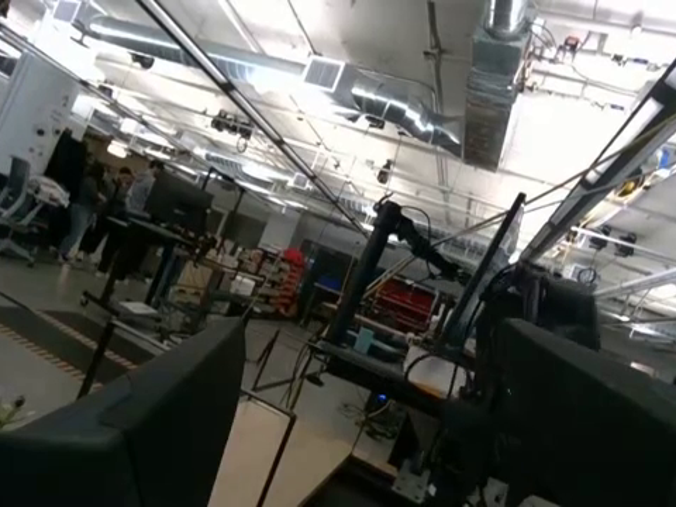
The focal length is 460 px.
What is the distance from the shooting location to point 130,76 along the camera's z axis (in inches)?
178.27

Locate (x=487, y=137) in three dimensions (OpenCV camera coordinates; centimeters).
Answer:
(105.4, -81.6, 321.8)

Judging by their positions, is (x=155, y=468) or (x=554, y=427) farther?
(x=554, y=427)

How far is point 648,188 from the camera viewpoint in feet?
11.575

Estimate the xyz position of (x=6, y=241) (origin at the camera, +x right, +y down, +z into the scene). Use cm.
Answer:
(-277.8, -10.0, 375.6)

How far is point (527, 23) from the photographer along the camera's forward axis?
2.274m

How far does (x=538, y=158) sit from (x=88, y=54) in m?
3.998

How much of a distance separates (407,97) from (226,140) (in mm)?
2233

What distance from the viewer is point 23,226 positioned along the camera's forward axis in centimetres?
382.2

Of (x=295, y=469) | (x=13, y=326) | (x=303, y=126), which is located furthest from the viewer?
(x=303, y=126)

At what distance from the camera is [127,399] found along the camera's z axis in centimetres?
6.5

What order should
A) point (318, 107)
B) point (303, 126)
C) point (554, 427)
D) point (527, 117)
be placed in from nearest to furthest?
point (554, 427) → point (527, 117) → point (318, 107) → point (303, 126)

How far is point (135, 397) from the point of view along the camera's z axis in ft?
0.217

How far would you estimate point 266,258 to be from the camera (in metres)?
4.553

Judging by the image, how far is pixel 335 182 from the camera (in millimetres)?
4927

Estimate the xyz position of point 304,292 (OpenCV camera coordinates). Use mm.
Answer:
(-337, 394, 4635)

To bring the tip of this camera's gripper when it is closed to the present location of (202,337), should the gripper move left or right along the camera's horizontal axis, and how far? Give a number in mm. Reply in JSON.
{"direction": "left", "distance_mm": 37}

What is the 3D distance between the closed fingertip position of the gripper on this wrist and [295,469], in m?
0.810

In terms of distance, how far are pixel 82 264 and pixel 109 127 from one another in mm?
1500

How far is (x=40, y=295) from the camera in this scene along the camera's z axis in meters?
3.230

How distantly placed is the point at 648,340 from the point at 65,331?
16.715ft

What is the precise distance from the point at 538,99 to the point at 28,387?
331.7cm

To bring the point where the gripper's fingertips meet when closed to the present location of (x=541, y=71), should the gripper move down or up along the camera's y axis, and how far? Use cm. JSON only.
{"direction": "up", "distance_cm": 113.9}

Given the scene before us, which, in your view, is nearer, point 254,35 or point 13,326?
point 13,326

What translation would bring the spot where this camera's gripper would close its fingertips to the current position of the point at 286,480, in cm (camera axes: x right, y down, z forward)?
(-9.7, 36.8, 66.0)

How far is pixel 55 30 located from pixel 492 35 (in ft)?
11.478

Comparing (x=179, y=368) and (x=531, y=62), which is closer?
(x=179, y=368)
